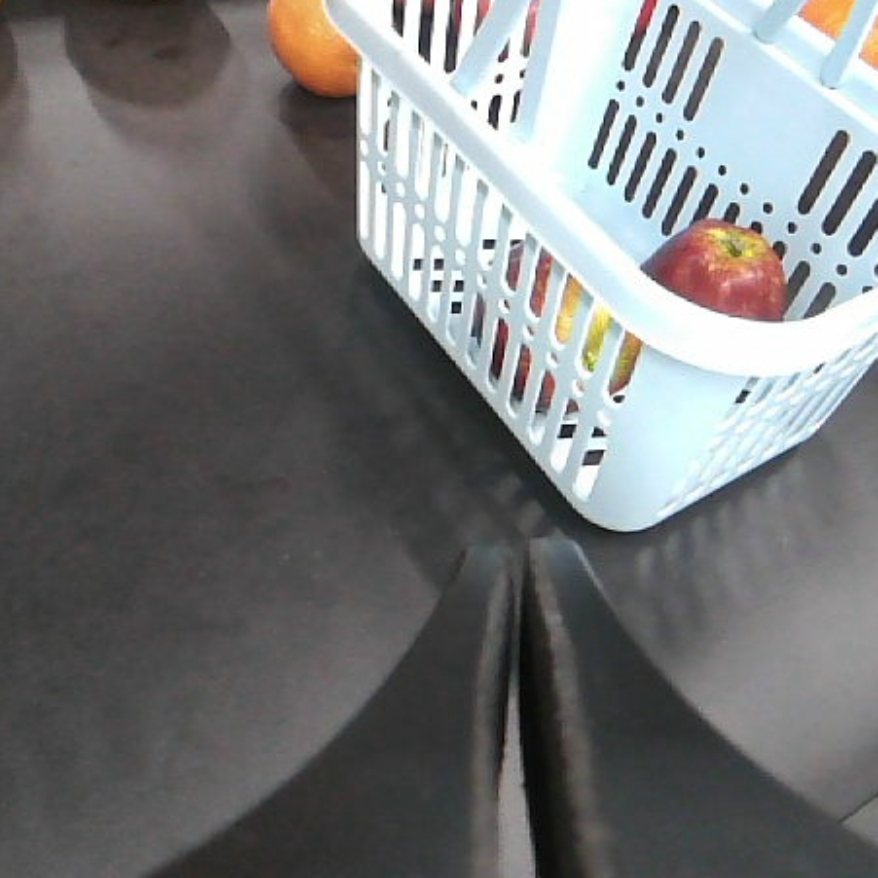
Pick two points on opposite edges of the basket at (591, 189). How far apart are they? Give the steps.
True span ≈ 24.7 cm
Edge pixels: (391, 285), (860, 61)
Span in the image = √((860 − 391)² + (285 − 61)²) = 520 px
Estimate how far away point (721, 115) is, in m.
0.502
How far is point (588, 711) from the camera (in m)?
0.079
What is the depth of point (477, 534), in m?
0.428
